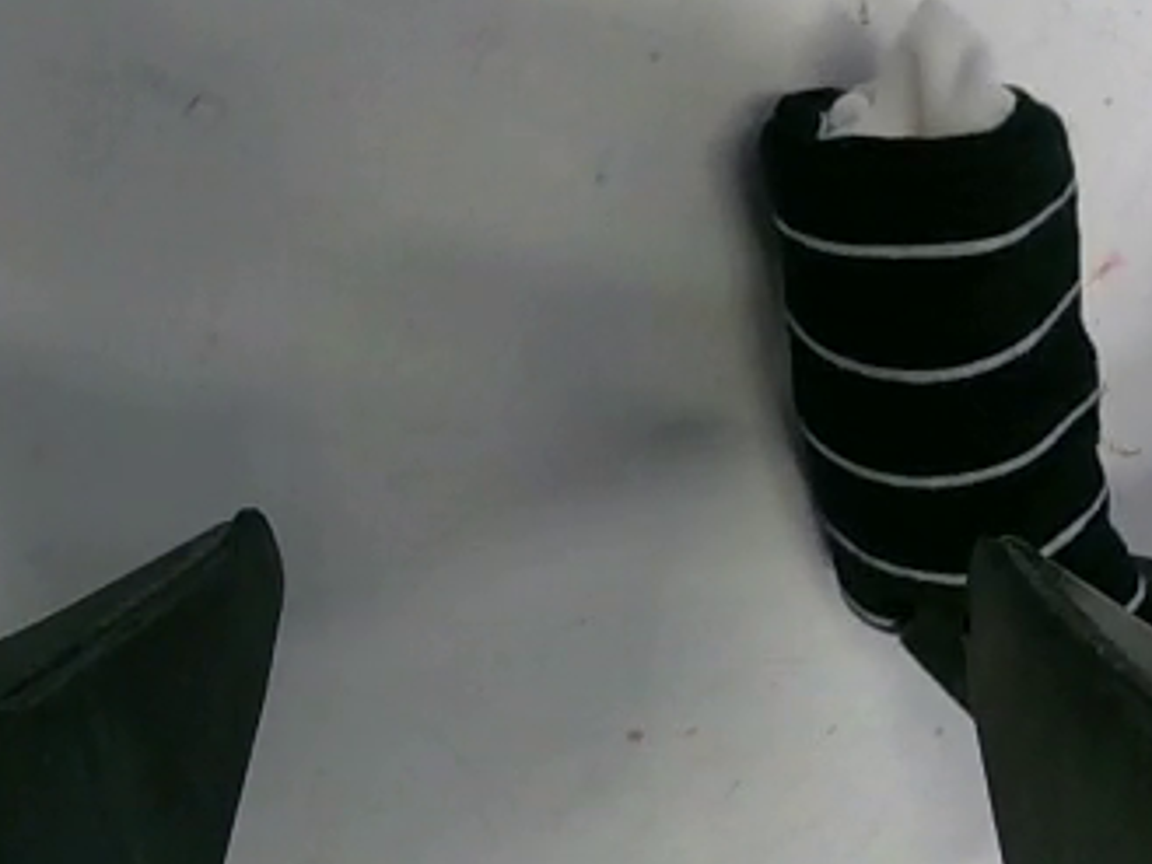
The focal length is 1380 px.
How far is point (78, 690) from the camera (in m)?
0.100
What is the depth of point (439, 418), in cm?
18.0
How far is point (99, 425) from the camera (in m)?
0.155
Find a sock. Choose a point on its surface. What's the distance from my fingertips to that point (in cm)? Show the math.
Where the fingertips would meet: at (619, 560), depth ≈ 14.9 cm
Sock: at (926, 187), depth ≈ 16.8 cm
Ahead = object depth − fingertip depth = 16.8 − 14.9 = 1.9 cm
Right of the fingertips ≈ 3.7 cm
Down from the fingertips ≈ -4.4 cm
Total distance = √(ahead² + right² + down²) = √(1.9² + 3.7² + (-4.4)²) = 6.1 cm
